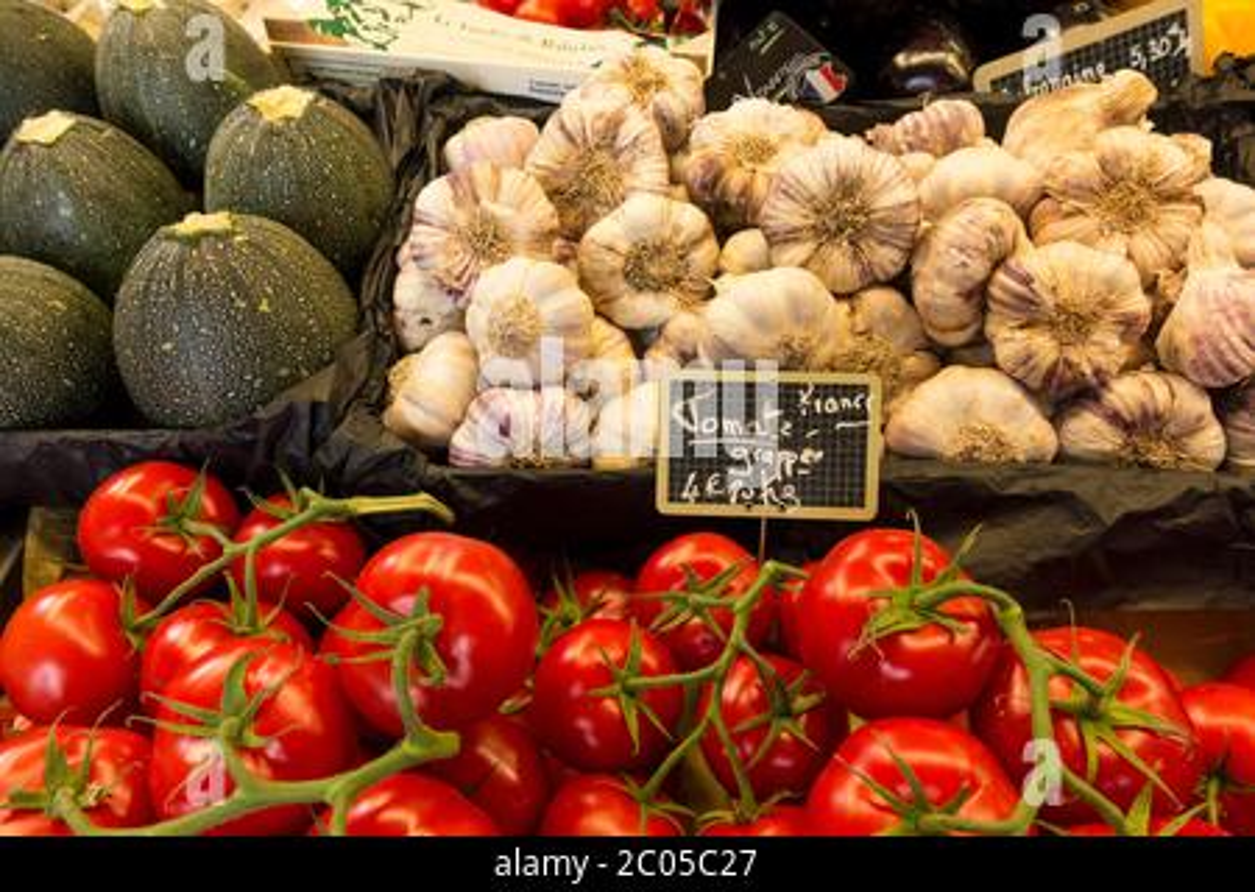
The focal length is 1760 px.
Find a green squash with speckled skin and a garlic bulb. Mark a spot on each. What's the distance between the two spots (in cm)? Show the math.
Green squash with speckled skin: pixel (227, 319), depth ≈ 71.8 cm
Garlic bulb: pixel (971, 419), depth ≈ 70.7 cm
Difference across the image ≈ 30.5 cm
Depth difference = 71.8 - 70.7 = 1.1 cm
Distance = √(difference across the image² + depth difference²) = √(30.5² + 1.1²) = 30.5 cm
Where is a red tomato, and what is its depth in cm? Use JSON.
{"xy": [1111, 765], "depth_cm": 53.5}
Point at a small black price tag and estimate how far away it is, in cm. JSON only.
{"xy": [771, 444], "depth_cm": 65.4}
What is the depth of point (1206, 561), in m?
0.69
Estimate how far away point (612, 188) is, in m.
0.78
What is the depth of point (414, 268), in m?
0.77
